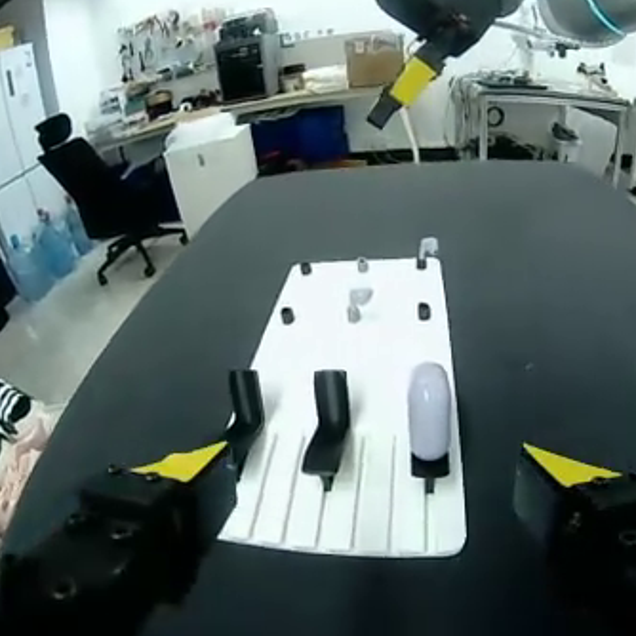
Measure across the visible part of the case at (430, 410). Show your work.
True size ≈ 5.7 cm
Endpoints: (430, 362), (430, 465)
Apparent size = 465 − 362 = 103 px
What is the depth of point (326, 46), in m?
2.512
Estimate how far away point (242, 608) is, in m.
0.164
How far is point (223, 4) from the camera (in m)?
2.357
